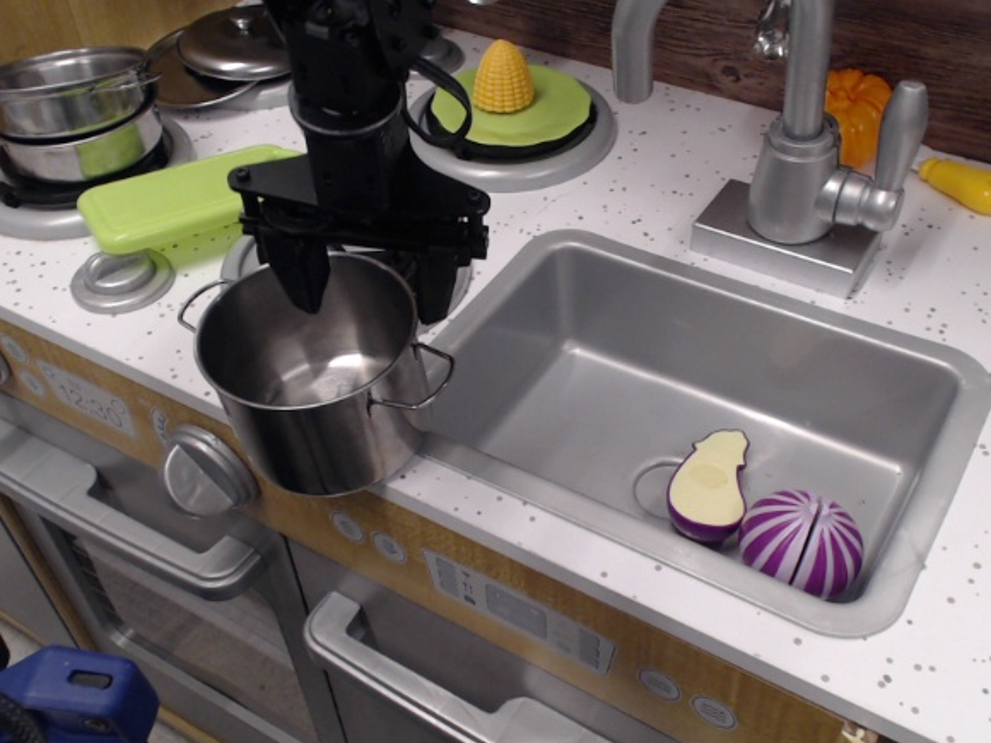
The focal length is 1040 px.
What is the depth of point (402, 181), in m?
0.410
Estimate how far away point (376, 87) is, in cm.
36.0
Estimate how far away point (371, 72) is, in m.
0.353
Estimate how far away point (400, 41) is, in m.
0.348
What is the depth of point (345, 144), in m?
0.375
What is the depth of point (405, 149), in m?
0.420
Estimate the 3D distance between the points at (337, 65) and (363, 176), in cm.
5.0
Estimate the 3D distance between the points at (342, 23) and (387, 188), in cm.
6.9
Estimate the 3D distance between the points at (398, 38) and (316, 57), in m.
0.028
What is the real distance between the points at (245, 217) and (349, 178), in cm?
6.0
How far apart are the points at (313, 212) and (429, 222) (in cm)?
4.8
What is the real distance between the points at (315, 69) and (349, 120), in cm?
2.0
